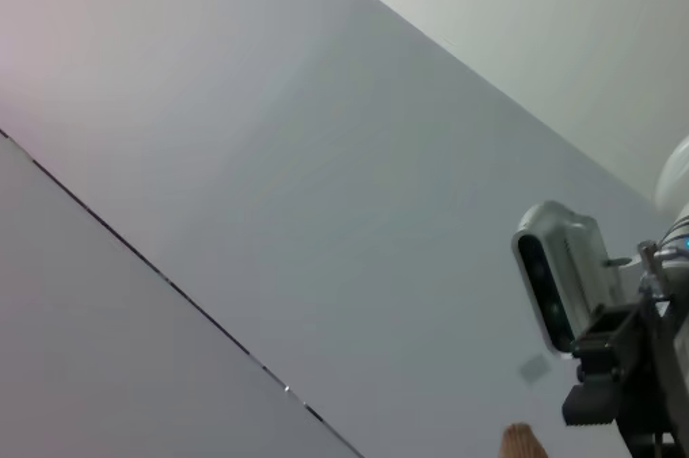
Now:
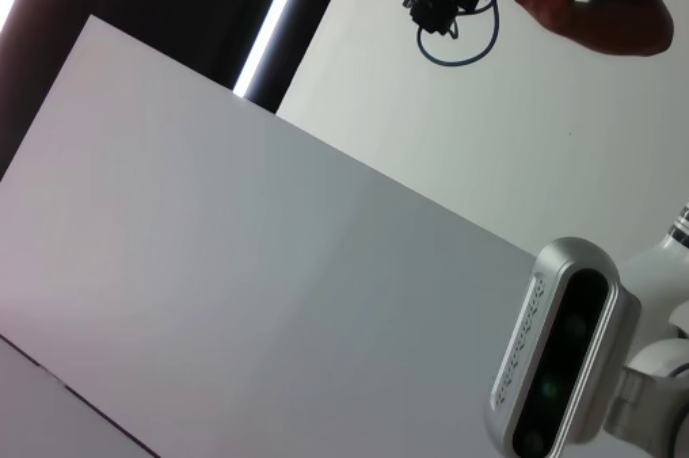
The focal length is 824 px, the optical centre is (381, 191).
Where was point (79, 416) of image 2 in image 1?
[46, 191]
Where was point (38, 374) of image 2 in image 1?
[7, 146]
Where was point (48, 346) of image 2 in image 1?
[18, 120]
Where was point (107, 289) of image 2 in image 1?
[82, 72]
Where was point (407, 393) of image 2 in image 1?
[365, 209]
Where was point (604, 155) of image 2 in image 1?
[587, 20]
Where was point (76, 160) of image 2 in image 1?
out of view
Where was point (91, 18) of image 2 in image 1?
out of view
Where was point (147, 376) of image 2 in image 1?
[115, 161]
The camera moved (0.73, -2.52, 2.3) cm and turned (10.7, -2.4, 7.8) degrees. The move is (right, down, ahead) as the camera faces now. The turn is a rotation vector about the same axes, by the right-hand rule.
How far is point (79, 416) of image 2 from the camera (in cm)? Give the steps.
Match in image 1: (46, 191)
Lens distortion: small
Corrected for the turn = (46, 191) rotated by (-10.7, 2.4, -7.8) degrees = (92, 389)
Shift in y = 389 - 416 = -27 px
Pixels from centre = 389 - 191 = 198 px
Depth = (focal length * move down - pixels from centre * move ahead) / shift = (824 * (-2.52) - 198 * 2.3) / (-27) = (-2076.48 - 455.4) / (-27) = -2531.88 / (-27) = 93.8 cm
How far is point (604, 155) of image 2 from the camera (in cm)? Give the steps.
Match in image 1: (587, 20)
Lens distortion: small
Corrected for the turn = (587, 20) rotated by (-10.7, 2.4, -7.8) degrees = (604, 147)
Shift in y = 147 - 155 = -8 px, too small to triangulate
Depth ~ 258.8 cm
